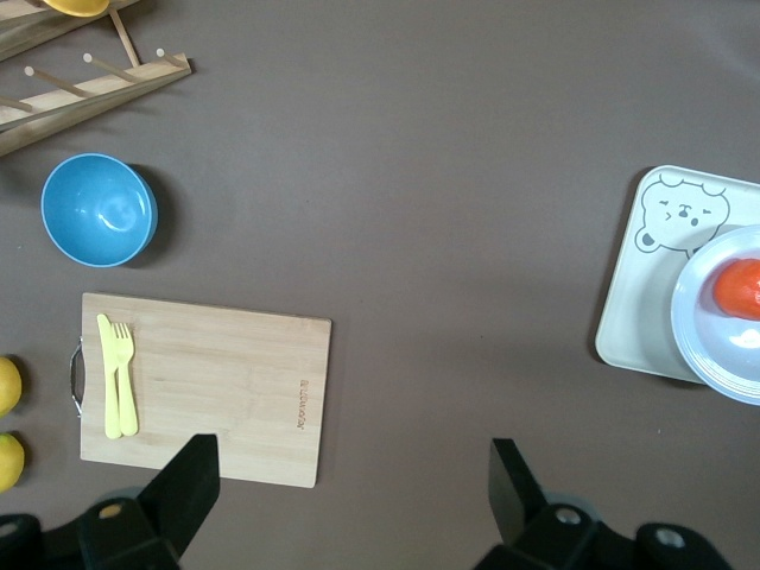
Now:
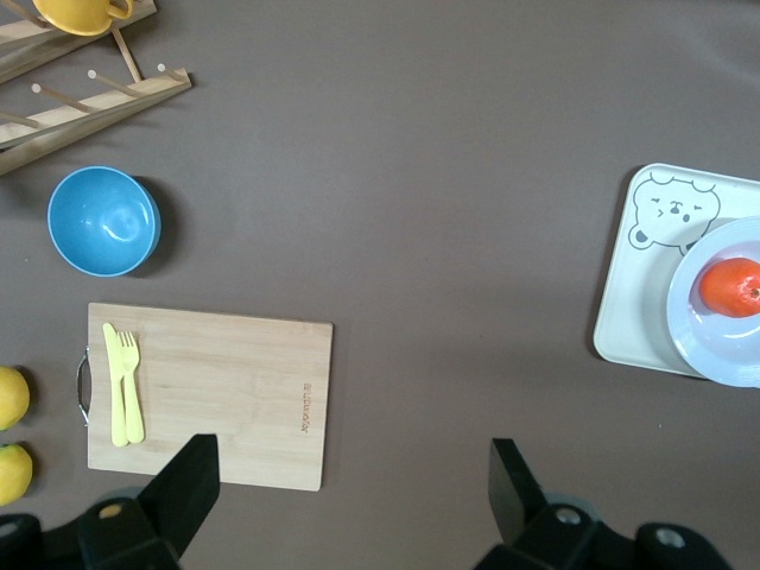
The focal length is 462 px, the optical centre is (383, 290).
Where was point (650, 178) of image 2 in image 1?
[659, 180]
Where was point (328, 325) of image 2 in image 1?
[326, 322]
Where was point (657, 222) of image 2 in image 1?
[664, 225]
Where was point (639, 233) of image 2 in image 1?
[646, 236]
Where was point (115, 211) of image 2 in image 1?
[111, 200]
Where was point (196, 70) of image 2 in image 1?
[195, 56]
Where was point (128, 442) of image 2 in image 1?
[122, 434]
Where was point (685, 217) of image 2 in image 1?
[694, 221]
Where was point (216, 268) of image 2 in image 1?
[214, 261]
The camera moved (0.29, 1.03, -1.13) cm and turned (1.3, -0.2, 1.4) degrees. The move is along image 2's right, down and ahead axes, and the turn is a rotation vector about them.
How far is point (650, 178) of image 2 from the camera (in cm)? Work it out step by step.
In image 1: (659, 180)
Lens distortion: small
Corrected for the turn = (659, 180) rotated by (-1.3, 0.2, -1.4) degrees = (657, 184)
Parallax in x = 657 - 650 = 7 px, too small to triangulate
Estimated depth ~ 59.1 cm
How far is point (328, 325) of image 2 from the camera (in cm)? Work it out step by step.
In image 1: (326, 322)
Lens distortion: small
Corrected for the turn = (326, 322) rotated by (-1.3, 0.2, -1.4) degrees = (328, 334)
Parallax in y = 334 - 325 = 9 px, too small to triangulate
Estimated depth ~ 61.3 cm
